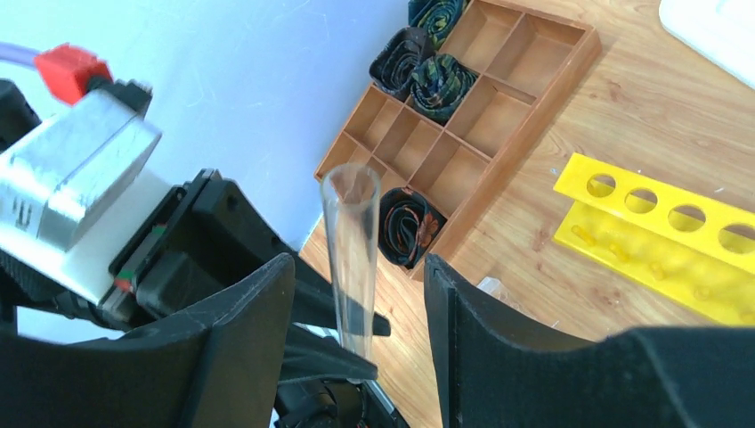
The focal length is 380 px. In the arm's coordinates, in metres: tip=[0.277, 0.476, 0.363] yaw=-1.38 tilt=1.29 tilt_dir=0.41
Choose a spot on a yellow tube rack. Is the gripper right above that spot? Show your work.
Yellow tube rack: pixel (661, 234)
Going straight down, the gripper lands at: (565, 319)
Offset right in the picture ≈ 0.099 m
Offset up in the picture ≈ 0.051 m
Picture right, in the arm's axes = (cos(yaw), sin(yaw)) = (cos(-1.38), sin(-1.38)) = (0.190, -0.982)
Picture up, in the arm's axes = (-sin(yaw), cos(yaw)) = (0.982, 0.190)
Move = offset right × picture right + offset up × picture up = 0.099 × (0.190, -0.982) + 0.051 × (0.982, 0.190) = (0.069, -0.088) m
New position = tip + move = (0.277, 0.476) + (0.069, -0.088) = (0.346, 0.388) m
Length of the move = √(0.069² + (-0.088)²) = 0.112 m
Lined up (within 0.02 m)? 0.112 ≥ 0.02, so no
